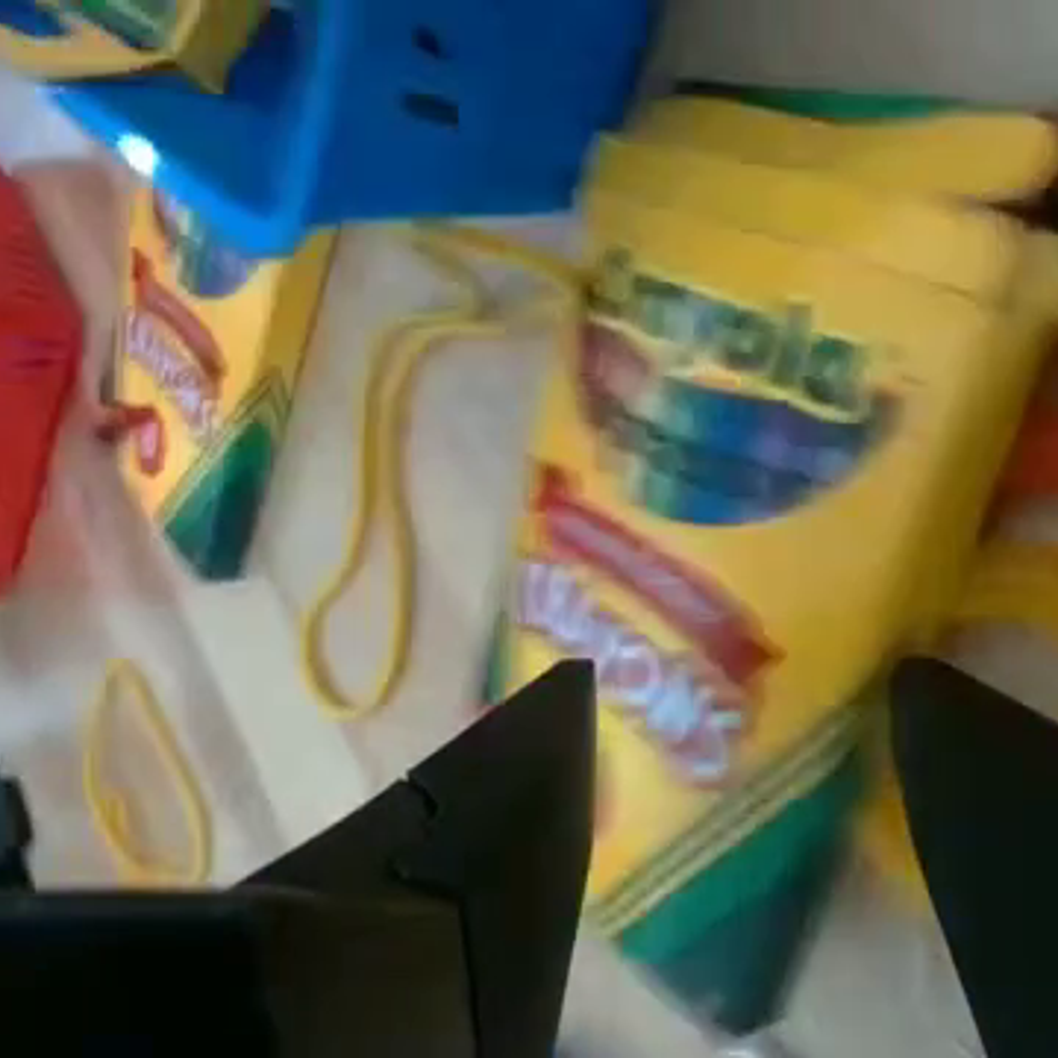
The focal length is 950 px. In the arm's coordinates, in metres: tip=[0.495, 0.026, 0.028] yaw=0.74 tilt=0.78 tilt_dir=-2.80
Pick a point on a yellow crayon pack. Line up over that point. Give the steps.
Yellow crayon pack: at (753, 601)
Spot straight below the gripper: (764, 687)
Gap right in the image ≈ -0.001 m
Gap up in the image ≈ 0.011 m
Image right, in the arm's axes = (cos(yaw), sin(yaw)) = (cos(0.74), sin(0.74)) = (0.738, 0.674)
Image up, in the arm's axes = (-sin(yaw), cos(yaw)) = (-0.674, 0.738)
Move = gap right · image right + gap up · image up = -0.001 · (0.738, 0.674) + 0.011 · (-0.674, 0.738) = (-0.008, 0.007) m
Target = tip + move = (0.495, 0.026) + (-0.008, 0.007) = (0.487, 0.033) m
Distance to move = √((-0.008)² + 0.007²) = 0.011 m
Lined up before the move (within 0.02 m)? 0.011 < 0.02, so yes
